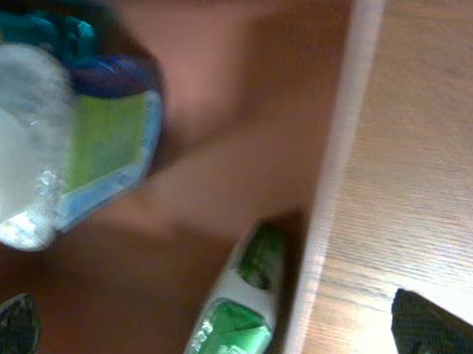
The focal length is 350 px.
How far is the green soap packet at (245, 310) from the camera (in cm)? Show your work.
Physical size ≈ 2.9 cm
Edges: (211, 296), (274, 323)
Size in the image = √((274 − 211)² + (323 − 296)²) = 69 px
Depth = focal length × physical size ÷ size in the image = 350 × 2.9 ÷ 69 = 14.7 cm
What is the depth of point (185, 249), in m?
0.239
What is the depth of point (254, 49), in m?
0.191
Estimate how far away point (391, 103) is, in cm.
18.2
